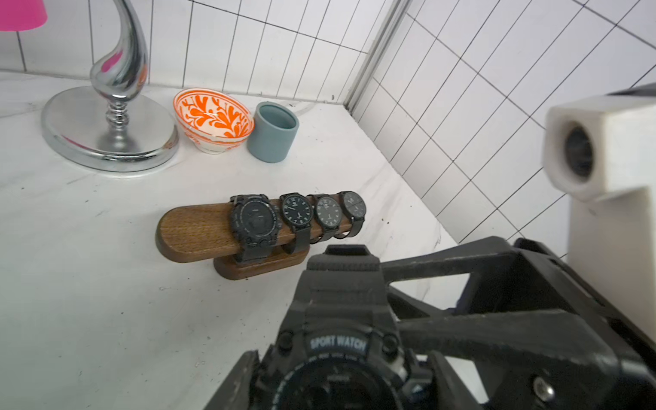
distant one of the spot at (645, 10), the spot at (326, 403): The spot at (645, 10)
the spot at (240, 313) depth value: 33 centimetres
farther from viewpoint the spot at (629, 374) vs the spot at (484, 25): The spot at (484, 25)
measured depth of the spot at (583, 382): 9 centimetres
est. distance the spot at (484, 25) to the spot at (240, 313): 68 centimetres
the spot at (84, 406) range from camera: 23 centimetres
